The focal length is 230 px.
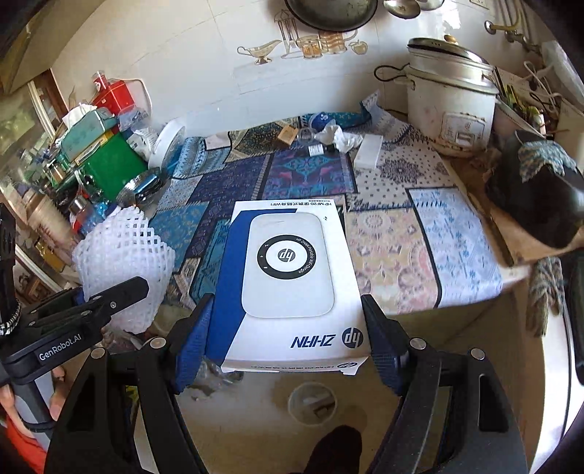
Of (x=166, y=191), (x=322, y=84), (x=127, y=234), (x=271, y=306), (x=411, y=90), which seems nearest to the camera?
(x=271, y=306)

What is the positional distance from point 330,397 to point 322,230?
89.2 centimetres

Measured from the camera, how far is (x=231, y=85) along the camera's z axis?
0.544m

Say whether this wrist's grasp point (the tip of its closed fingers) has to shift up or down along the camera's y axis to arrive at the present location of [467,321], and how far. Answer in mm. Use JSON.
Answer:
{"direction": "down", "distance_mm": 162}

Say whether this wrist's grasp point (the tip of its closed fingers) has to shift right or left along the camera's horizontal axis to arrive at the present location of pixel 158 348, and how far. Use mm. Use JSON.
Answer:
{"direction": "left", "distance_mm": 48}

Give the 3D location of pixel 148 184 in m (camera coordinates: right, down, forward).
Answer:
(-0.402, -0.167, 0.556)

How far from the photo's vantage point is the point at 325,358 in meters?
0.085

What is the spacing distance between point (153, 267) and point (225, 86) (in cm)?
62.9

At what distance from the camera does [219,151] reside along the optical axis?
0.685 metres

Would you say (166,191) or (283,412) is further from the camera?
(283,412)

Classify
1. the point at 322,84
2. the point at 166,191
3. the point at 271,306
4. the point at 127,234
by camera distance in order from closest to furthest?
the point at 271,306 < the point at 127,234 < the point at 322,84 < the point at 166,191

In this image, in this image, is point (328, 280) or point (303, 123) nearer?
point (328, 280)

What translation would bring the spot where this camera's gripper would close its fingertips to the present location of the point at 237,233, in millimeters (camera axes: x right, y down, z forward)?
(-30, -41, 4)

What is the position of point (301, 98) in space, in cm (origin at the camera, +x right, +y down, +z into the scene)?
(4.7, -42.0, 56.4)

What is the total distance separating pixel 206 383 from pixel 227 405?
210mm

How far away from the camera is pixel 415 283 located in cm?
26.1

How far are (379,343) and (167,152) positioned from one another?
721 mm

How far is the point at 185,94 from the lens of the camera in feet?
1.849

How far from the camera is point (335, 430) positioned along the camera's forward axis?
0.668 meters

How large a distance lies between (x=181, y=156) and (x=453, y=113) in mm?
740

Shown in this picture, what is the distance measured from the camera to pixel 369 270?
294mm

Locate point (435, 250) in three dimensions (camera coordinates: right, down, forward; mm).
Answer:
(225, 14, 281)

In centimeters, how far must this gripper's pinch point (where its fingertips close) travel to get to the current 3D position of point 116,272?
13.2

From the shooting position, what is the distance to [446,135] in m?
0.356

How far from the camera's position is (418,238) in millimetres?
303

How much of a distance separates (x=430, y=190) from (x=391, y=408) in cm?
87.5

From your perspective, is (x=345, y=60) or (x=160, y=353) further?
(x=345, y=60)
